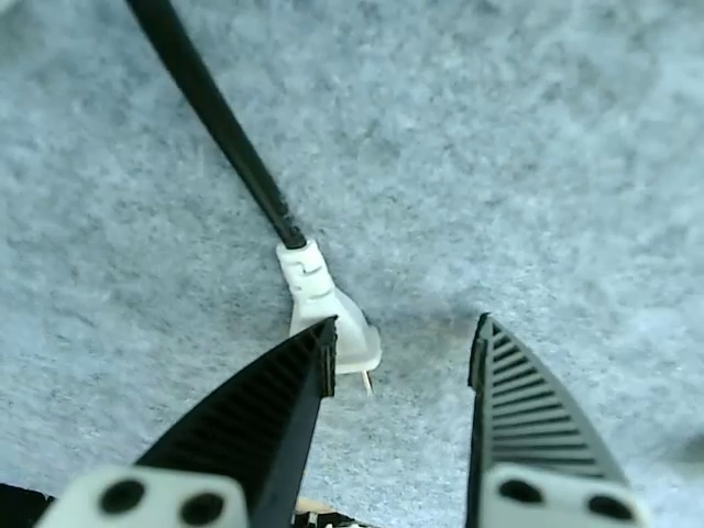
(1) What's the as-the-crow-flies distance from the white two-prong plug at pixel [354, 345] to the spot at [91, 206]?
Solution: The 3D distance between the white two-prong plug at pixel [354, 345] and the spot at [91, 206] comes to 7.1 cm.
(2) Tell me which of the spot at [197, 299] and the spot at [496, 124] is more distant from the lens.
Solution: Of the spot at [197, 299] and the spot at [496, 124], the one sitting further away is the spot at [197, 299].
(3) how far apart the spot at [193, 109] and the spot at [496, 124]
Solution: The spot at [496, 124] lies at a distance from the spot at [193, 109] of about 5.4 cm.
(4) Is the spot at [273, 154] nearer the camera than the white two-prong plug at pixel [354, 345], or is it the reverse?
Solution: Between the spot at [273, 154] and the white two-prong plug at pixel [354, 345], the one that comes first in depth is the spot at [273, 154].
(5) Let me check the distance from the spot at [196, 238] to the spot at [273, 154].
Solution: The 3D distance between the spot at [196, 238] and the spot at [273, 154] comes to 3.1 cm.
